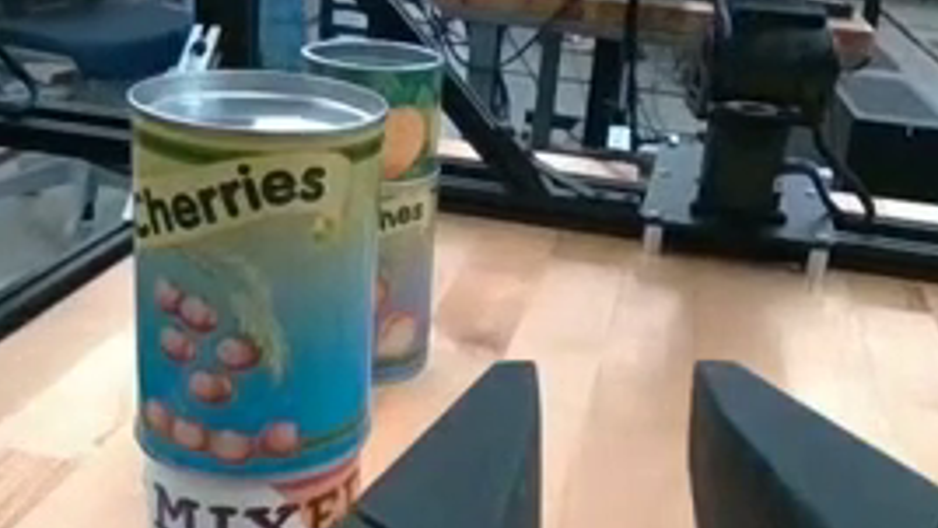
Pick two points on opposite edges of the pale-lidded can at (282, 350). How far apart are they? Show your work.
Physical span: about 6.1 cm
Edge pixels: (139, 354), (370, 349)
Span in the image = sqrt((370 - 139)^2 + (354 - 349)^2) = 231 px
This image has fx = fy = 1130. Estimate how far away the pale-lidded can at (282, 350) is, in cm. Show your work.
Distance = focal length * physical span / span in the image = 1130 * 6.1 / 231 = 29.8 cm
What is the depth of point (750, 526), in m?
0.088
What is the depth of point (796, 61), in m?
0.728
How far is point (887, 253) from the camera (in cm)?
74.5
